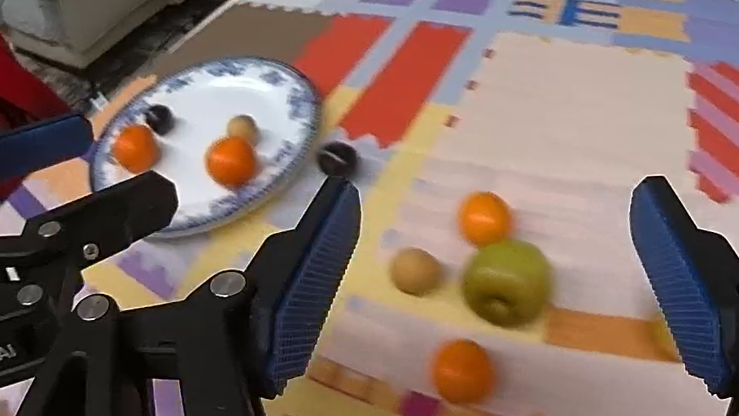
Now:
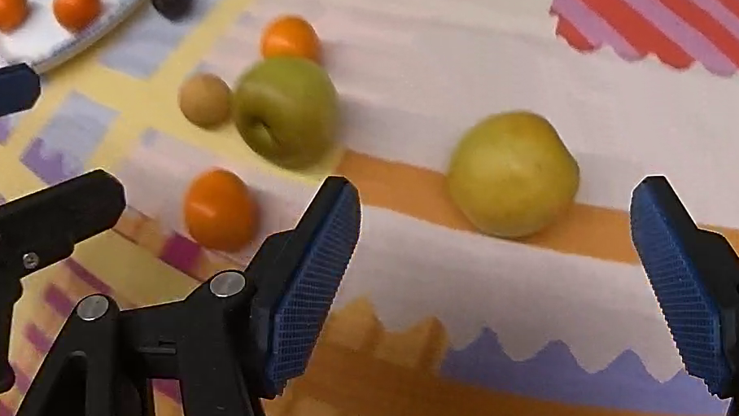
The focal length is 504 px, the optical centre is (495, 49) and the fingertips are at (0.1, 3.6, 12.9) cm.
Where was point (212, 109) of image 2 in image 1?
[424, 280]
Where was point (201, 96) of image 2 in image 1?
[416, 270]
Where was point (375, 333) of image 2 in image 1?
out of view
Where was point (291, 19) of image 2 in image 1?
[483, 194]
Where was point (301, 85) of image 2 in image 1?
[534, 267]
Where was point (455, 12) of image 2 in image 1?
[613, 174]
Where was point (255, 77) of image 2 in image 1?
[488, 262]
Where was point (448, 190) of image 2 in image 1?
[649, 333]
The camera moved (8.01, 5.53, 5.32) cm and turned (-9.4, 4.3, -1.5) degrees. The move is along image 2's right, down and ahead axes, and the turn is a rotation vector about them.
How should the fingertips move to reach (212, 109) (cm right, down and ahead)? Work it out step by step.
Same point in image 1: (424, 280)
Lens distortion: too large to triangulate
Depth ~ 22.0 cm
Right of the camera ~ -14.1 cm
Down from the camera ~ 3.0 cm
From the fingertips = (right, down, depth) - fingertips = (-14.1, 3.0, 22.0) - (0.1, 3.6, 12.9) = (-14.2, -0.6, 9.1) cm
Between the fingers? no
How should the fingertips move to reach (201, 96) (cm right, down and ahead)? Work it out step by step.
Same point in image 1: (416, 270)
Lens distortion: too large to triangulate
Depth ~ 21.8 cm
Right of the camera ~ -14.6 cm
Down from the camera ~ 2.3 cm
From the fingertips = (right, down, depth) - fingertips = (-14.6, 2.3, 21.8) - (0.1, 3.6, 12.9) = (-14.7, -1.3, 8.9) cm
Between the fingers? no
